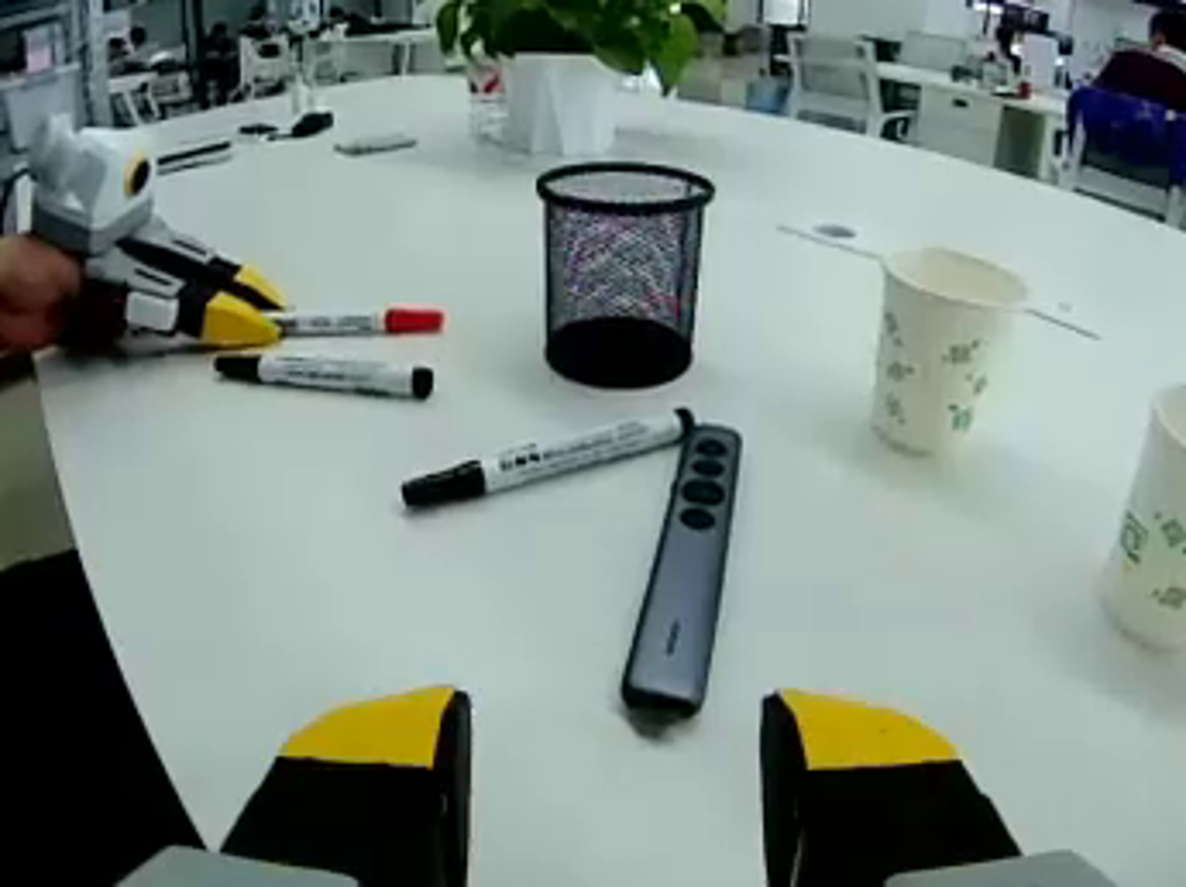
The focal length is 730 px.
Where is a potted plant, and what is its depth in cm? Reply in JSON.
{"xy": [579, 5], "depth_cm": 73.8}
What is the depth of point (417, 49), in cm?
525.1
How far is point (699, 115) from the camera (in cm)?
118.1
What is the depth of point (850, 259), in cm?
55.9
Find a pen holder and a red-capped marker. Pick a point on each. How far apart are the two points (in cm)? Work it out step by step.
Pen holder: at (623, 221), depth ≈ 33.0 cm
Red-capped marker: at (403, 321), depth ≈ 41.9 cm
Gap in the image plane ≈ 13.2 cm
Depth gap = 41.9 − 33.0 = 8.9 cm
Distance = √(gap in the image plane² + depth gap²) = √(13.2² + 8.9²) = 15.9 cm
